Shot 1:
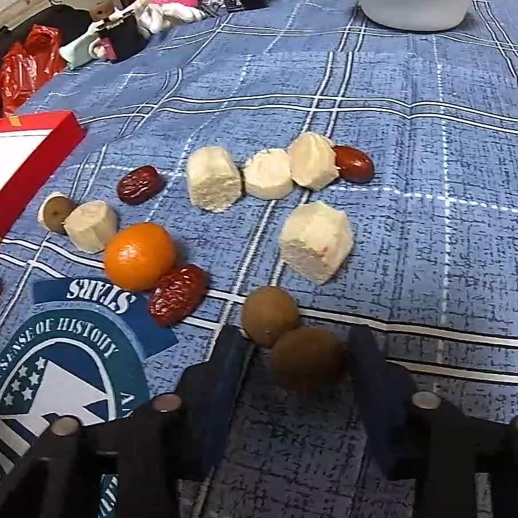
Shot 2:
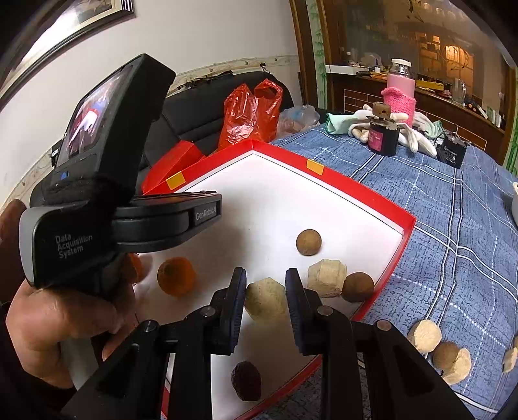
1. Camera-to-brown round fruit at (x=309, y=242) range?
~161 millimeters
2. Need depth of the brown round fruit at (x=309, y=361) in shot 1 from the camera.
~107 millimeters
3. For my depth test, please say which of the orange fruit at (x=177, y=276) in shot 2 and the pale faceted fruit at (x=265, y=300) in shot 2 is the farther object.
the orange fruit
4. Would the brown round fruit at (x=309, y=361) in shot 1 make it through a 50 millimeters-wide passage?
yes
